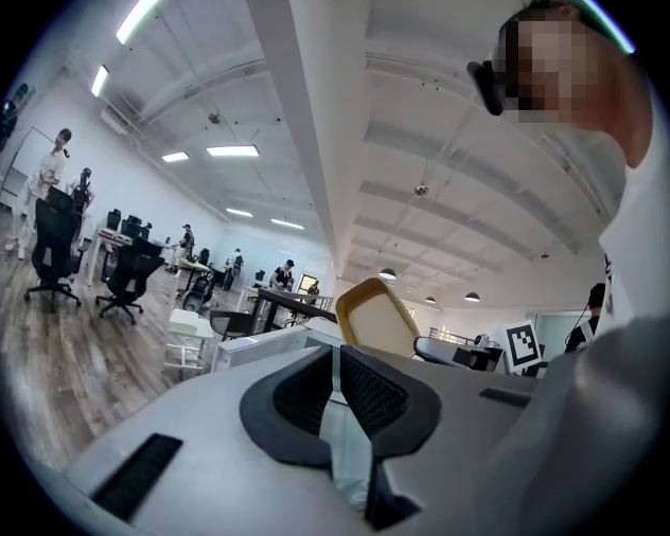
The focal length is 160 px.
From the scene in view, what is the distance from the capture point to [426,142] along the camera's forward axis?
1.897 metres

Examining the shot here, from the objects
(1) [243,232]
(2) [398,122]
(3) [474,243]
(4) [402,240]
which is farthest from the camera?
(1) [243,232]

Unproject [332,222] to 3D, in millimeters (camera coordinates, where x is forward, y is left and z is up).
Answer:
(2399, 41, 692)

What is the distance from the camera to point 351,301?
0.332m

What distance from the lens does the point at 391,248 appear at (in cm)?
591.9

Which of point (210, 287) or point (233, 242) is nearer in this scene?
point (210, 287)

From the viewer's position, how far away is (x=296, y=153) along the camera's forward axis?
9.979 ft

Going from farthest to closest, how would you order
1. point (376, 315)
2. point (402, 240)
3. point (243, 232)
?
1. point (243, 232)
2. point (402, 240)
3. point (376, 315)

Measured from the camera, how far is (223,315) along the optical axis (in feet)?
4.740

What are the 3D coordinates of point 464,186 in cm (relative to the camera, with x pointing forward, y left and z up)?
(236.7, -247.6, 154.7)

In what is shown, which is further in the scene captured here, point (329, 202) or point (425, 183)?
point (425, 183)

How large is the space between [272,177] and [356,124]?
3379mm

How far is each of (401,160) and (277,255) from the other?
4991 millimetres

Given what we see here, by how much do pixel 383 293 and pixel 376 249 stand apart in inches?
242.48

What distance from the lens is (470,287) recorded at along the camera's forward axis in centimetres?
529.1

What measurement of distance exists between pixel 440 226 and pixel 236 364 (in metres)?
4.929

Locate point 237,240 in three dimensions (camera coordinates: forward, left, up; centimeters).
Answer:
(586.0, 391.5, 109.0)

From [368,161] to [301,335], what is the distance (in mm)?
3352

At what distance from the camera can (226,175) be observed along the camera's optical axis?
430.1cm

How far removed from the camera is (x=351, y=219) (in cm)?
488.4

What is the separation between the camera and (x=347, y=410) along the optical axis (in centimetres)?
48.8

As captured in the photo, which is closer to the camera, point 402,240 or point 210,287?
point 210,287

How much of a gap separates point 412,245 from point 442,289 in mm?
2734
